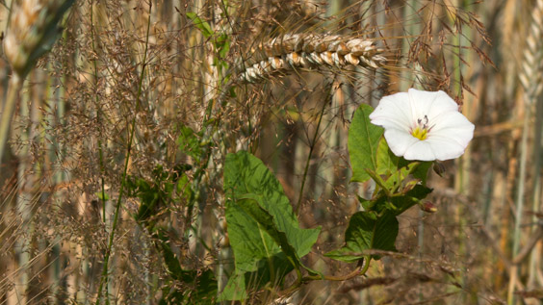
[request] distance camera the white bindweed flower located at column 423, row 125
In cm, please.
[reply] About 29.5 cm.
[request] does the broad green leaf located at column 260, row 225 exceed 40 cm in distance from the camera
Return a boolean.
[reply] false
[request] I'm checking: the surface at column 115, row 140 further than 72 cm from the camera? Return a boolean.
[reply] false
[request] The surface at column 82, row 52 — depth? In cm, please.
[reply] Depth: 32.0 cm.
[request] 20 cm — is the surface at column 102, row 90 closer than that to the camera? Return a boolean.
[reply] false
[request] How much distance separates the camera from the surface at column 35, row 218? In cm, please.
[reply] It's 32.6 cm away.
